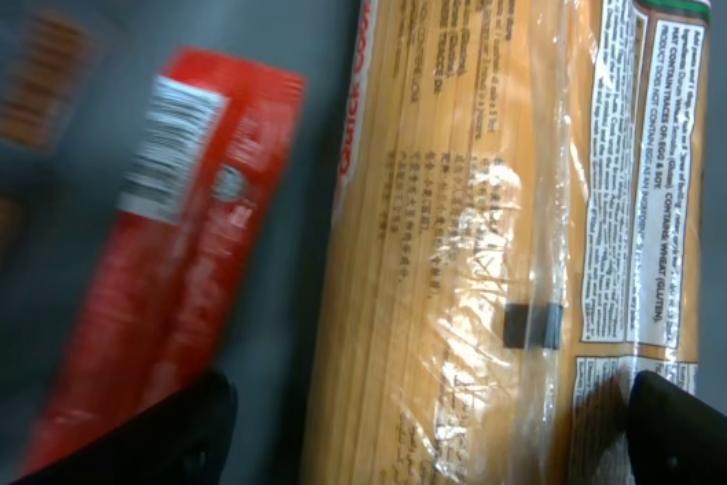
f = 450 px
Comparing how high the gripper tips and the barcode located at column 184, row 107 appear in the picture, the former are lower.
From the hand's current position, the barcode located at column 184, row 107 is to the left.
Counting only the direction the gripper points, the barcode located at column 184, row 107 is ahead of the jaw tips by 34 mm.
